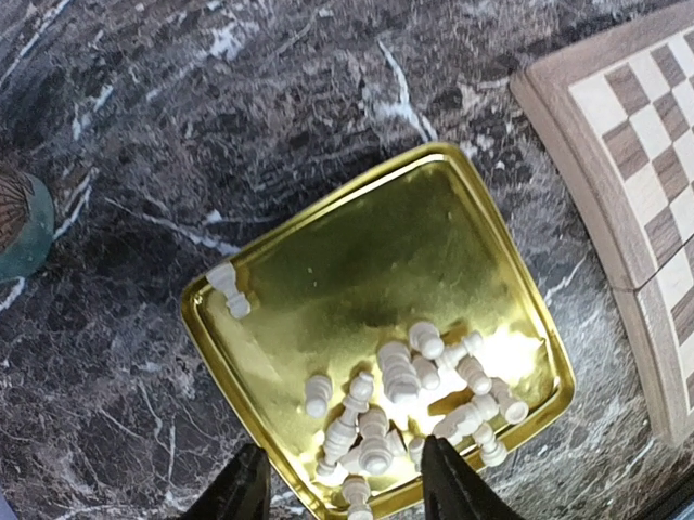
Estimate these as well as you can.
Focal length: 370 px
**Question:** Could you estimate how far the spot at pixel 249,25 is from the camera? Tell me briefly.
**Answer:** That's 196mm.

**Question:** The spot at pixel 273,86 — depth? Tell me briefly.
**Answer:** Depth: 197mm.

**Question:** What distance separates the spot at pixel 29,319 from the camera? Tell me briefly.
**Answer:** Roughly 204mm.

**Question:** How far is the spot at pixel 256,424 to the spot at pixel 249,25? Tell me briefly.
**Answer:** About 241mm, straight-line.

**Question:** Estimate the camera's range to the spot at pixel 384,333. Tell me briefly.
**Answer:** Roughly 195mm.

